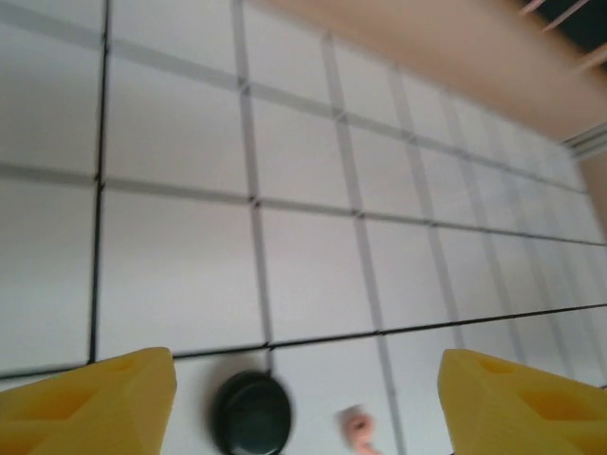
point (505, 28) further than 1m from cam
True or false? false
What distance is point (402, 254) from the camera at? ~0.341m
Let me know the depth of point (416, 207). ~0.377m
Tell me the distance between the camera and point (309, 243). ~0.285m
Let me check the distance from point (145, 57) to point (518, 421). ~0.286m
What's the distance from my viewpoint to point (289, 127)? ~0.313m
I'd like to know which is nearer the camera: point (518, 421) or point (145, 57). point (518, 421)
Roughly how far is point (416, 207) from point (505, 28) in the actual scene? ~0.268m
